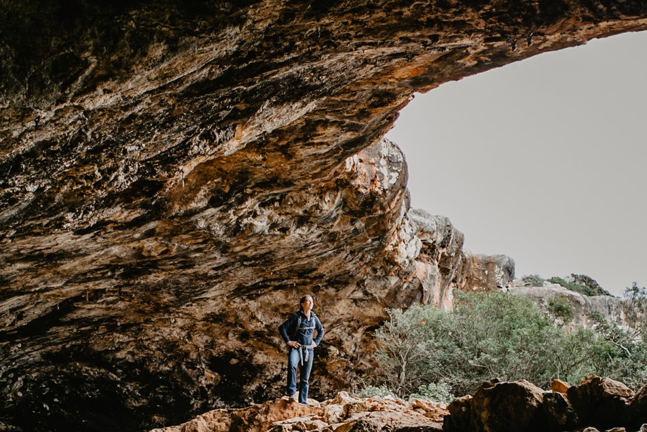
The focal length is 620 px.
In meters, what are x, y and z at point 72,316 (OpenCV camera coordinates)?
(-3.91, 1.65, 10.37)

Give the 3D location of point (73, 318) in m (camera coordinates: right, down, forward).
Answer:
(-3.91, 1.68, 10.41)

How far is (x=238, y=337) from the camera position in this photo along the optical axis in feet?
42.5

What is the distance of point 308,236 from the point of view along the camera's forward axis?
11049 millimetres

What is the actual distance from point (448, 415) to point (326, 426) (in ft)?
5.27

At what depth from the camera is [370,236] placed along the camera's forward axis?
40.3ft

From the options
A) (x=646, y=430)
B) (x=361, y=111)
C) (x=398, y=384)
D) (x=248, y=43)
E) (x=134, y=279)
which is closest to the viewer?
(x=646, y=430)

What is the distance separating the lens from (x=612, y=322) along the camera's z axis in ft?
44.8

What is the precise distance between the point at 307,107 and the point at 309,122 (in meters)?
0.61

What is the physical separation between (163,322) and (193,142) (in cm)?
582

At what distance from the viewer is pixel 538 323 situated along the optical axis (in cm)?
1266

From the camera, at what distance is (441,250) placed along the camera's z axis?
17.5 m

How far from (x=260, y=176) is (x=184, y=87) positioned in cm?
316

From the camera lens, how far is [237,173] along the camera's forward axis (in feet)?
28.7

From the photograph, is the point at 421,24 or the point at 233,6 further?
the point at 421,24

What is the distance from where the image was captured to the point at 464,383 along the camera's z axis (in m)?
11.9

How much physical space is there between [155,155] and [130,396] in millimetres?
7270

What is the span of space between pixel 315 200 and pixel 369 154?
5.26 ft

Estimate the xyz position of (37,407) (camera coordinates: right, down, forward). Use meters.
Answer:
(-5.15, 3.55, 11.83)

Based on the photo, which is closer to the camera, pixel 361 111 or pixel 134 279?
pixel 361 111

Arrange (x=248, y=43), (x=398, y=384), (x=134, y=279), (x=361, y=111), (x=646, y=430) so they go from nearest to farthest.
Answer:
(x=646, y=430)
(x=248, y=43)
(x=361, y=111)
(x=134, y=279)
(x=398, y=384)

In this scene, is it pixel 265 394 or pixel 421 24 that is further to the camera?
pixel 265 394

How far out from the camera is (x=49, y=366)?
1158 centimetres
